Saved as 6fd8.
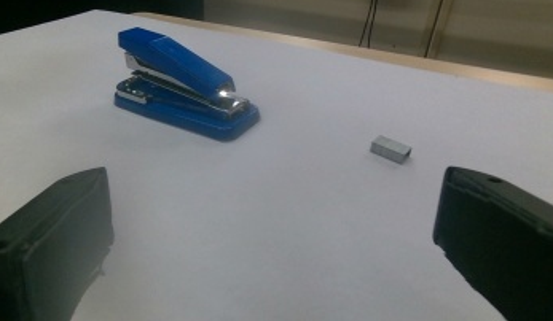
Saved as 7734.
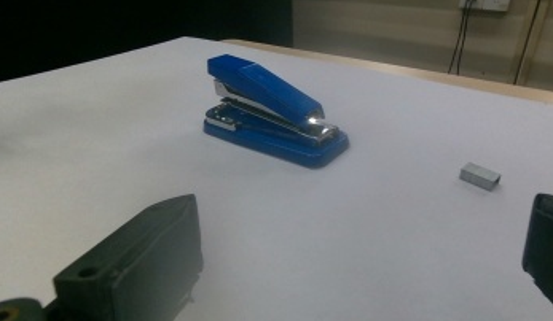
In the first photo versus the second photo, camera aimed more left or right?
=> right
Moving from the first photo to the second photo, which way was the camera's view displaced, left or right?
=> left
